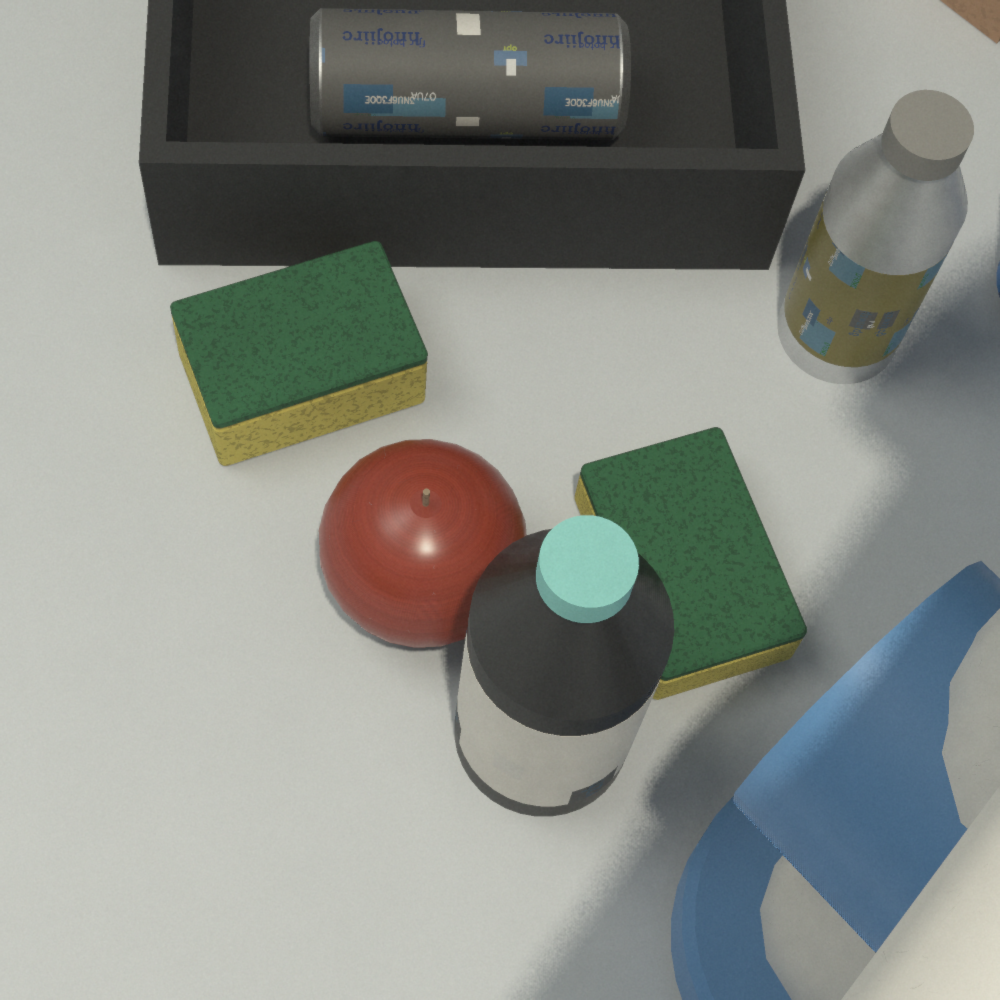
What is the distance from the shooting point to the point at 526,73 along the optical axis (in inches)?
30.79

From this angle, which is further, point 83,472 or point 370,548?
point 83,472

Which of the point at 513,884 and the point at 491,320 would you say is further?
the point at 491,320

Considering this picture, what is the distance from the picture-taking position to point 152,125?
731 millimetres

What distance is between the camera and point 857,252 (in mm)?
705

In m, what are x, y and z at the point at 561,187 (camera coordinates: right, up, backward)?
(0.024, 0.124, -0.748)

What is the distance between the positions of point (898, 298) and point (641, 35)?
205 mm

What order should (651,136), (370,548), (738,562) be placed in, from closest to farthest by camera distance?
(370,548) → (738,562) → (651,136)

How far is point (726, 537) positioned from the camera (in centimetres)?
72.5

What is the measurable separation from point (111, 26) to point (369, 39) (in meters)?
0.14

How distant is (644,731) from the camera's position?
72.1 centimetres

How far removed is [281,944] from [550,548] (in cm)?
20.8

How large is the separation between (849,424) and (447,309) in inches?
6.87

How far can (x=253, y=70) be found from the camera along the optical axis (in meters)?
0.83

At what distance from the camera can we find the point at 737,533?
0.73 metres

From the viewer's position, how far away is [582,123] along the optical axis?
0.80 meters

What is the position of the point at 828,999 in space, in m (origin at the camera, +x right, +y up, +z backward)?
(0.108, -0.165, -0.621)
